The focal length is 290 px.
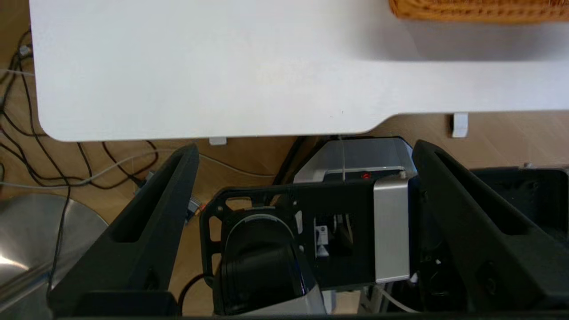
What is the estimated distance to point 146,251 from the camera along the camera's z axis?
0.235ft

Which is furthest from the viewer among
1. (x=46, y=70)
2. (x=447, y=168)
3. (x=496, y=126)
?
(x=496, y=126)

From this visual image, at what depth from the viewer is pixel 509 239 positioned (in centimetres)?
7.2

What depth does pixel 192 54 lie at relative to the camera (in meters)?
0.348

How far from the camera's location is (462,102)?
1.318 ft

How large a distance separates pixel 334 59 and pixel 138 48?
0.241m

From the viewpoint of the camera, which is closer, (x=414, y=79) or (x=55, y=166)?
(x=414, y=79)

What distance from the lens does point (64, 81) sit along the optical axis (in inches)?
13.00

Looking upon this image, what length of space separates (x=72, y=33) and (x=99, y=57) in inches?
1.52

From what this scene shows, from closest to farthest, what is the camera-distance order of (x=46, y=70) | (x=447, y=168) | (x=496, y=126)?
(x=447, y=168), (x=46, y=70), (x=496, y=126)

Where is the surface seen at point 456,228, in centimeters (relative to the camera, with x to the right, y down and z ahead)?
(5.5, 2.1, 9.3)

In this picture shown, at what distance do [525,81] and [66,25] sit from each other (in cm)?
61.0

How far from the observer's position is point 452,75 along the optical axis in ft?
1.303

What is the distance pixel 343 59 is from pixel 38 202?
0.662m

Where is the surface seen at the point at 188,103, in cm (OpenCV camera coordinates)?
(-12.3, -7.4, 35.1)

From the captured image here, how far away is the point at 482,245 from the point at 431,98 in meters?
0.364

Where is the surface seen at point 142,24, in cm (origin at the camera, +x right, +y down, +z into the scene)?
(-17.4, -16.6, 33.9)

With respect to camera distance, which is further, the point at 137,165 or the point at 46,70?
the point at 137,165

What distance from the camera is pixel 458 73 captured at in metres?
0.398

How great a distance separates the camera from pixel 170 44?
344mm

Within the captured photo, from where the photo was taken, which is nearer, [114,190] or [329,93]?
[329,93]

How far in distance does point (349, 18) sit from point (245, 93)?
0.168 metres

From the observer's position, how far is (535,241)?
0.235 feet
